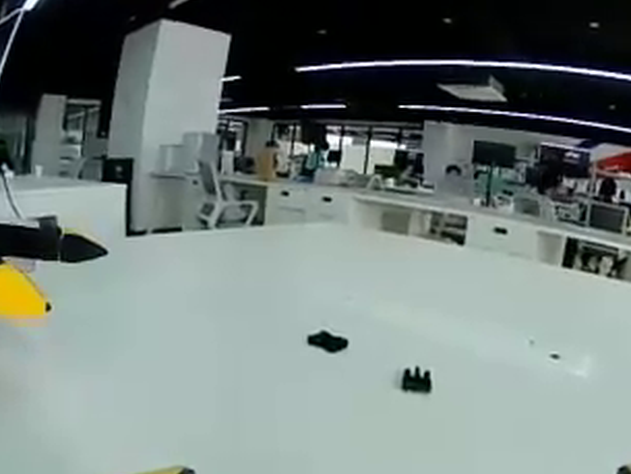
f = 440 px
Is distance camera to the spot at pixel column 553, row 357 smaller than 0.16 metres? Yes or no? No.
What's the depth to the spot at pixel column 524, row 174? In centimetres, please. Looks like 447.8 centimetres.
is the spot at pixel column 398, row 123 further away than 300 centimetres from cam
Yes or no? Yes.
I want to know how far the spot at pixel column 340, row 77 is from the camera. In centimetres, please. Roughly 523.2 centimetres from the viewpoint.
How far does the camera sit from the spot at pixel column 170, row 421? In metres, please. Close to 0.226 metres.
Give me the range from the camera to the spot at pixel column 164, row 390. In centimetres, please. About 26.0 centimetres from the camera.
